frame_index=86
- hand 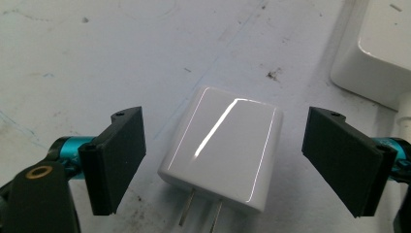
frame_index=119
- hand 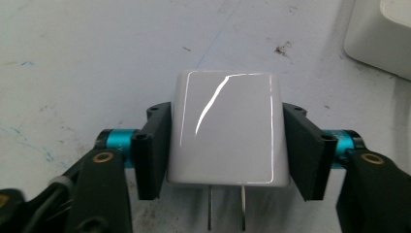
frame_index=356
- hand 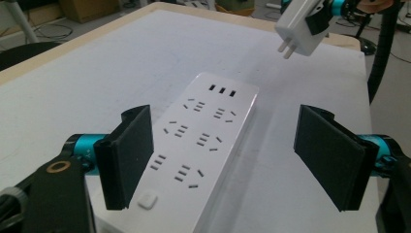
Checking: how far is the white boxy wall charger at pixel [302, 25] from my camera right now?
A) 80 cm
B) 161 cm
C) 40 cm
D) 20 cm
D) 20 cm
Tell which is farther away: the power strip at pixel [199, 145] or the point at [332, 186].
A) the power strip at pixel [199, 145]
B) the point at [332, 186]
A) the power strip at pixel [199, 145]
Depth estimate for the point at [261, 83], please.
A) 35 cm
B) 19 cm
A) 35 cm
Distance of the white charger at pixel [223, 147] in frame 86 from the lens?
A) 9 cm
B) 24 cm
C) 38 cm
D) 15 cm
A) 9 cm
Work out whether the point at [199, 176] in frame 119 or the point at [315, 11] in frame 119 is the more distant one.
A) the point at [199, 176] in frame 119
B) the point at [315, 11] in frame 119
B) the point at [315, 11] in frame 119
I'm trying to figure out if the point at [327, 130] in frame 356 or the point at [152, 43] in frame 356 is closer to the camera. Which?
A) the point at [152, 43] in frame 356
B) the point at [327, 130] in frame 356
B) the point at [327, 130] in frame 356
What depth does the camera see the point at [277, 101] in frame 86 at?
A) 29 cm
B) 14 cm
B) 14 cm
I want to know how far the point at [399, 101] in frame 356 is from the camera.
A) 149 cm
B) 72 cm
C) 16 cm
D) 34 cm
A) 149 cm
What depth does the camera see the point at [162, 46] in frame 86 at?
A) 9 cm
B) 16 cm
B) 16 cm
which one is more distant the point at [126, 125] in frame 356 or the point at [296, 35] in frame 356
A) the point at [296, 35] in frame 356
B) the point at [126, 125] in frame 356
A) the point at [296, 35] in frame 356
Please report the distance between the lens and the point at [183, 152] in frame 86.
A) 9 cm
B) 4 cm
A) 9 cm
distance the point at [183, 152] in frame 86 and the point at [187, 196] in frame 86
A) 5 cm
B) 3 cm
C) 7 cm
B) 3 cm
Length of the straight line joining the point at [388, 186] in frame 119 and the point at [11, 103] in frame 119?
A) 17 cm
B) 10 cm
A) 17 cm
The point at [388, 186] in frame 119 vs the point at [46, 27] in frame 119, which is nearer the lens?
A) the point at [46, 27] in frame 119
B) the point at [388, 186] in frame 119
B) the point at [388, 186] in frame 119
